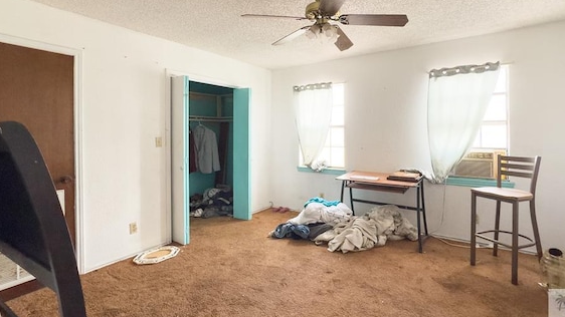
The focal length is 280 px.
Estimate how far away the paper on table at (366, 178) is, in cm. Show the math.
Opposite edges: (351, 176), (379, 179)
True span ≈ 32.3 cm
Span in the image = sqrt((379 - 351)^2 + (179 - 176)^2) = 28 px
Depth = focal length * true span / span in the image = 280 * 32.3 / 28 = 323.0 cm
